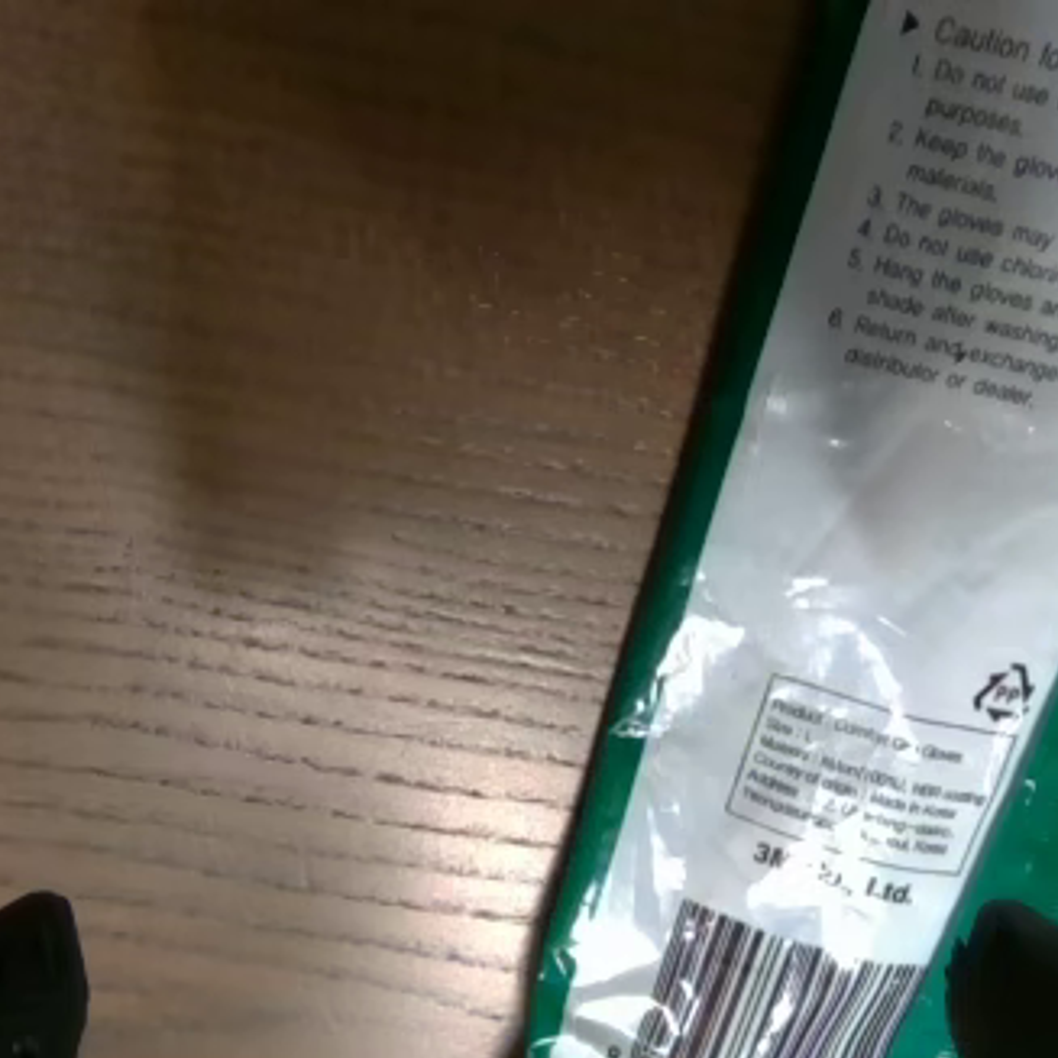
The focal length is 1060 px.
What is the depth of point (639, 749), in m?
0.145
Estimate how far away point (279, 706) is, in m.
0.150
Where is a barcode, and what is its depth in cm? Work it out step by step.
Location: (774, 1017)
Edges: (659, 980), (889, 1047)
Size in the image = sqrt((889 - 659)^2 + (1047 - 980)^2) = 240 px
True size: about 3.5 cm
Depth = focal length * true size / size in the image = 1060 * 3.5 / 240 = 15.5 cm
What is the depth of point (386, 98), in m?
0.123
